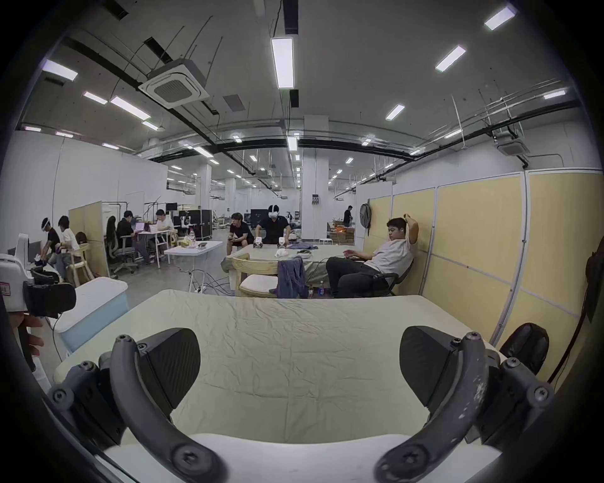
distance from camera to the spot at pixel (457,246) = 1.10 m.
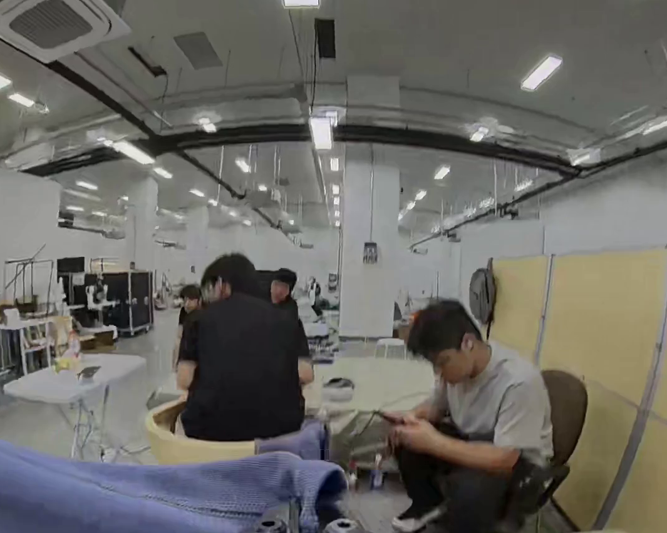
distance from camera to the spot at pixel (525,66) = 5.37 m.
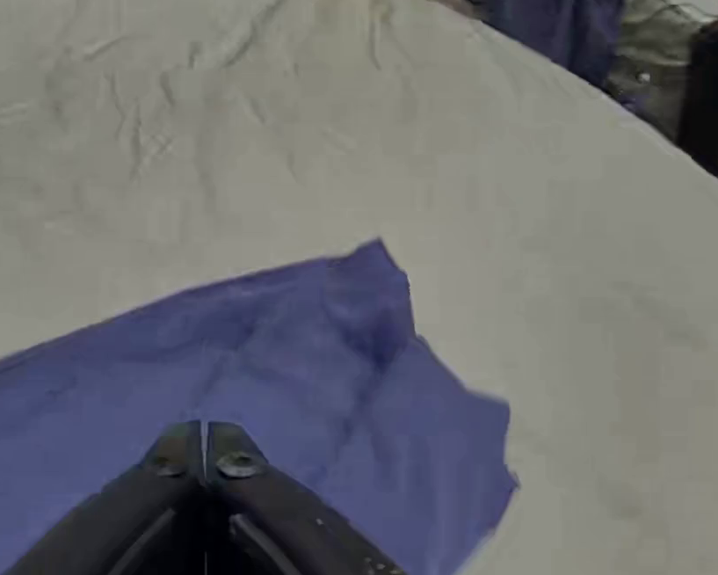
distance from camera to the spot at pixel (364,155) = 0.41 m.
